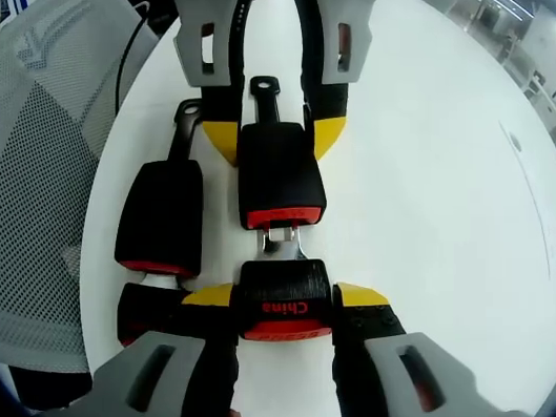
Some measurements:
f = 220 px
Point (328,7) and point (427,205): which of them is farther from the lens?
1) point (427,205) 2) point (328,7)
1)
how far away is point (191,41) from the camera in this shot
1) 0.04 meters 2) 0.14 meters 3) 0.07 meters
3)
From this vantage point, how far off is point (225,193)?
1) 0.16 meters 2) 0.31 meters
1)
